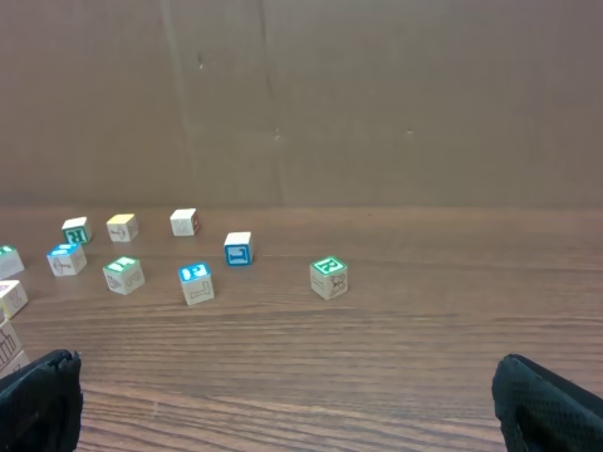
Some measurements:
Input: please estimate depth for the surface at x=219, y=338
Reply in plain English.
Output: The distance between the camera and the surface at x=219, y=338 comes out to 0.382 m.
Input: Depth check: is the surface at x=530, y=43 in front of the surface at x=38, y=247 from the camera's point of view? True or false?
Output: true
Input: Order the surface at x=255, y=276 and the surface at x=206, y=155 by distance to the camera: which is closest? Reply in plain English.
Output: Between the surface at x=255, y=276 and the surface at x=206, y=155, the lens is nearest to the surface at x=255, y=276.
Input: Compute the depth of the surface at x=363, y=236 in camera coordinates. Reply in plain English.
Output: The surface at x=363, y=236 appears at a camera distance of 0.539 m.
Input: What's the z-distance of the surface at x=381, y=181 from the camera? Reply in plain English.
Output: The camera sees the surface at x=381, y=181 at a depth of 0.599 m.
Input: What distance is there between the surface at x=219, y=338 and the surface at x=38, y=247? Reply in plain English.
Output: The distance of the surface at x=219, y=338 from the surface at x=38, y=247 is about 0.376 m.
